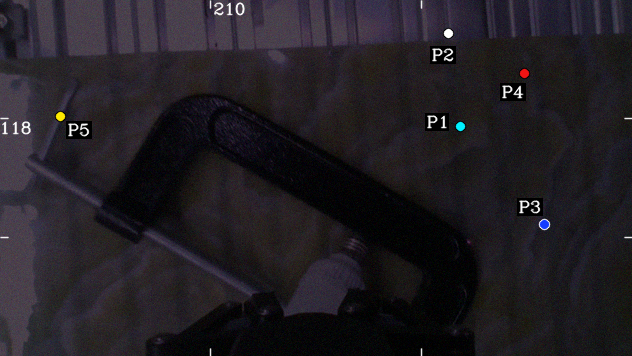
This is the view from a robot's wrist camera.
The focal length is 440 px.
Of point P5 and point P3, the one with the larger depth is point P3.
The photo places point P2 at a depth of 39.2 centimetres.
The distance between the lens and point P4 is 39.6 centimetres.
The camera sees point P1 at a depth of 39.0 centimetres.
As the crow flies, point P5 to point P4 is 38.3 centimetres.
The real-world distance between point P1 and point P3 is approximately 11.4 centimetres.
